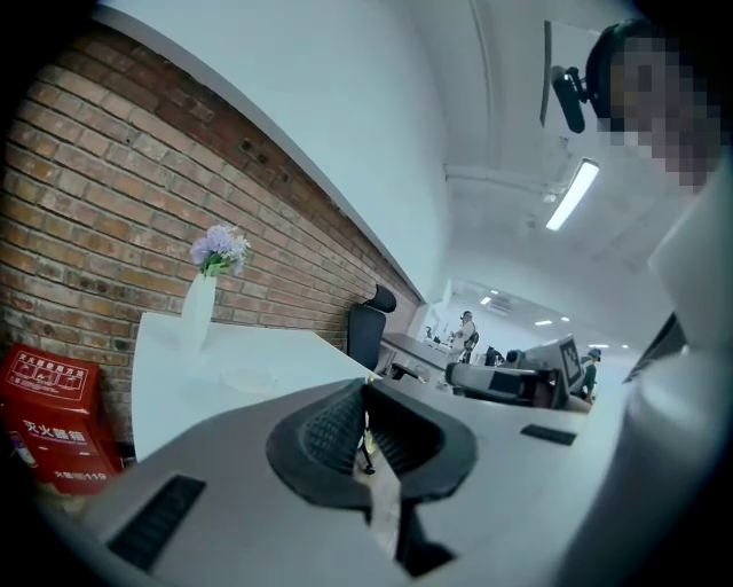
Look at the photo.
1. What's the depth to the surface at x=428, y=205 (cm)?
roughly 162.9 centimetres
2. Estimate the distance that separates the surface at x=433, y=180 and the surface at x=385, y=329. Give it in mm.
roughly 1776 millimetres
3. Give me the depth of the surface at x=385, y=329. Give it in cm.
roughly 211.6 centimetres
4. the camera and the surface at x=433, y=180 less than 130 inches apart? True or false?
true
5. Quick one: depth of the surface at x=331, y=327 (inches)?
roughly 46.8 inches
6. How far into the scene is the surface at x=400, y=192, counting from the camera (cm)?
roughly 108.5 centimetres
